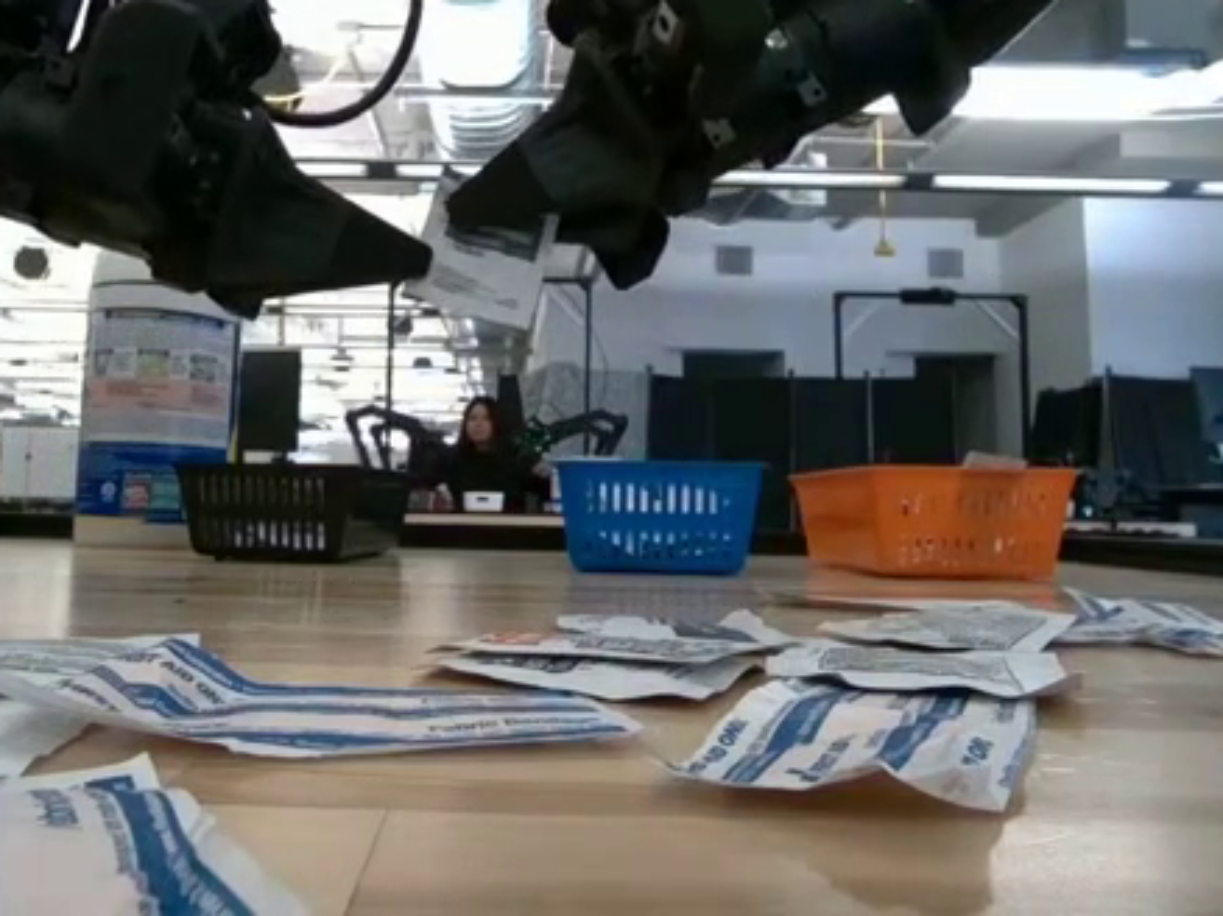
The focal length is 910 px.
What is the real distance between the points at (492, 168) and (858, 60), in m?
0.148
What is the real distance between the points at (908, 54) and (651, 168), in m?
0.126
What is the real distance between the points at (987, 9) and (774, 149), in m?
0.100
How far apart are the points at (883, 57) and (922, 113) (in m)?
0.041
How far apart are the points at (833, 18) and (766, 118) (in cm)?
4.6
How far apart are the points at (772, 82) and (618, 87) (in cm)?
6.5
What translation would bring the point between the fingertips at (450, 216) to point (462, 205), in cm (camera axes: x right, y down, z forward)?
0.5, -0.2, -0.9
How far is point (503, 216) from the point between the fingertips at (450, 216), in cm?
2.2
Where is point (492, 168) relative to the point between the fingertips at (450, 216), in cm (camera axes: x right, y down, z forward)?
1.6, -1.6, -1.0
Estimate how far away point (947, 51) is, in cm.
36.1
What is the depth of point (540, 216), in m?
0.360
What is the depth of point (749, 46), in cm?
27.1
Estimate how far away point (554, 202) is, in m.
0.338
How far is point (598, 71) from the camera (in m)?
0.323
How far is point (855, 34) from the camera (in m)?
0.348
